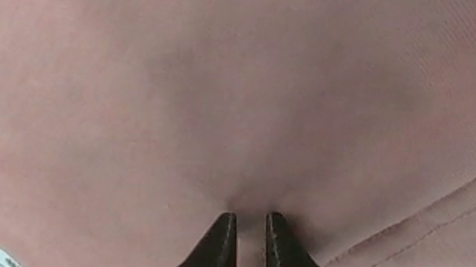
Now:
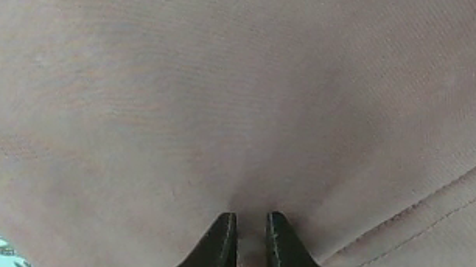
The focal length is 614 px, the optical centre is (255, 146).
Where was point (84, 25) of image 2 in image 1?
[43, 75]
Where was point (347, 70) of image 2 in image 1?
[288, 114]
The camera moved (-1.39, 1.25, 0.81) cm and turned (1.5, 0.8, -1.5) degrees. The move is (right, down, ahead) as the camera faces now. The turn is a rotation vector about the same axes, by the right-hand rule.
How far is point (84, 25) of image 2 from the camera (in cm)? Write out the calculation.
In image 1: (43, 75)
Lens distortion: small
Without the rotation = (43, 75) rotated by (-1.5, -0.8, 1.5) degrees = (36, 85)
Parallax in y = 85 - 25 = 60 px
Pixels from centre = 85 - 146 = -61 px
Depth = (focal length * move down - pixels from centre * move ahead) / parallax = (614 * 1.25 - (-61) * 0.81) / 60 = (767.5 - (-49.41)) / 60 = 816.91 / 60 = 13.6 cm
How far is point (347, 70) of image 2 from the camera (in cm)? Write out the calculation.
In image 1: (288, 114)
Lens distortion: small
Without the rotation = (288, 114) rotated by (-1.5, -0.8, 1.5) degrees = (280, 131)
Parallax in x = 280 - 347 = -67 px
Pixels from centre = 280 - 255 = 25 px
Depth = (focal length * move right - pixels from centre * move ahead) / parallax = (614 * (-1.39) - 25 * 0.81) / (-67) = (-853.46 - 20.25) / (-67) = -873.71 / (-67) = 13.0 cm
